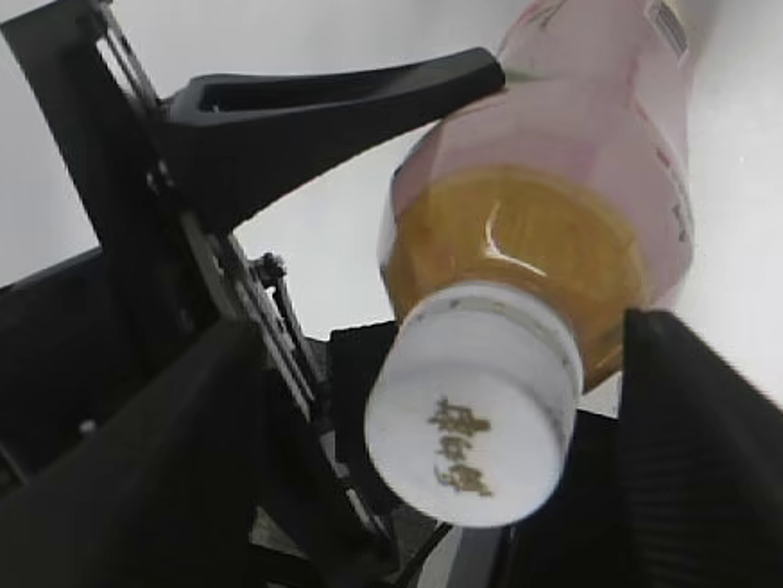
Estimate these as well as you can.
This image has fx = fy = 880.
If you slide a sheet of paper down over the printed photo from its top edge, which of the bottle at 538,214 or the cap at 470,415 gets hidden first? Format: JSON
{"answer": "the bottle"}
Suppose a sheet of paper hides the photo's left half. Would most of the bottle at 538,214 be hidden? Format: JSON
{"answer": "no"}
Tearing strips off a print of this image starting at its top, which of the cap at 470,415 or the bottle at 538,214 is torn away first? Format: JSON
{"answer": "the bottle"}
Poking the bottle at 538,214 so it moves toward the image's vertical centre line: right or left side? Format: JSON
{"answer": "right"}
